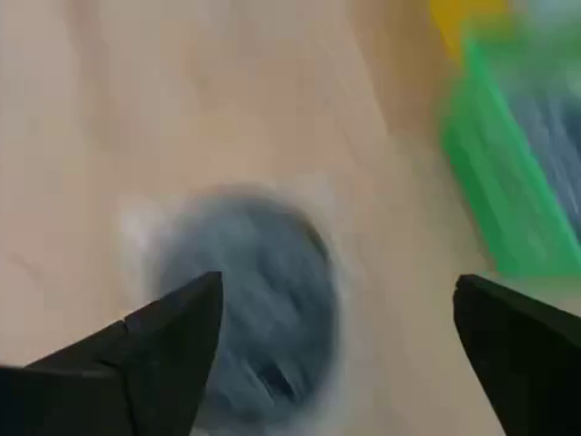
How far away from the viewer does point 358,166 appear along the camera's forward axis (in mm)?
198

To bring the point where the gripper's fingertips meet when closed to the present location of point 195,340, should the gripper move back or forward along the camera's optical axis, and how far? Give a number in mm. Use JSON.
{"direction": "back", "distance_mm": 24}

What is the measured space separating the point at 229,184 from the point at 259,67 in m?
0.074

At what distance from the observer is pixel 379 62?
227 millimetres

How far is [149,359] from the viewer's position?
0.066 meters

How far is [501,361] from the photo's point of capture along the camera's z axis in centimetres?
8.2

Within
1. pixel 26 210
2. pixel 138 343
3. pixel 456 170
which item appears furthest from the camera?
pixel 456 170

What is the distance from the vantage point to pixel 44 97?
0.193 metres

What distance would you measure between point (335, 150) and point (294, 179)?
1.09 inches

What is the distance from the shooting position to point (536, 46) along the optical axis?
0.567 ft

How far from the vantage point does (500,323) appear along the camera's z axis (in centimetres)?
8.2

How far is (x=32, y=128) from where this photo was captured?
18.6 cm

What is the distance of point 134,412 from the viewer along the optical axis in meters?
0.062

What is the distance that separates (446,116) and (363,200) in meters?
0.066

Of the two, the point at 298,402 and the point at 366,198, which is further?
the point at 366,198

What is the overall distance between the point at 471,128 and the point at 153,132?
0.150 metres

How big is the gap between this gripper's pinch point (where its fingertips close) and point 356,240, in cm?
7.6

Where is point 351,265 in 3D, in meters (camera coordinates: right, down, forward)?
(0.028, 0.022, 0.177)

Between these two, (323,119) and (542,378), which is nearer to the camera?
(542,378)

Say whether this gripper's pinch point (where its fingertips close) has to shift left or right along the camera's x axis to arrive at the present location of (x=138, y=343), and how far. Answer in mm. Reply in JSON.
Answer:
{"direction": "left", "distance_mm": 38}

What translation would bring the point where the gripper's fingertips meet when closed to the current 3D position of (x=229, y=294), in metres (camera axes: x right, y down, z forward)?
(-0.038, 0.013, 0.056)

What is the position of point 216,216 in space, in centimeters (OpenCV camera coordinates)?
(-3.4, -0.1, 17.9)

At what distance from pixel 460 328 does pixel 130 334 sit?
0.079 meters

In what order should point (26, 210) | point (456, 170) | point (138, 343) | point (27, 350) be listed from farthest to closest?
point (456, 170) → point (26, 210) → point (27, 350) → point (138, 343)

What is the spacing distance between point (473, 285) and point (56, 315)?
0.152 metres

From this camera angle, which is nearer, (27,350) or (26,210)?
(27,350)

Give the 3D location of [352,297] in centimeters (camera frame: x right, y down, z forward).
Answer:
(2.7, 3.5, 17.2)
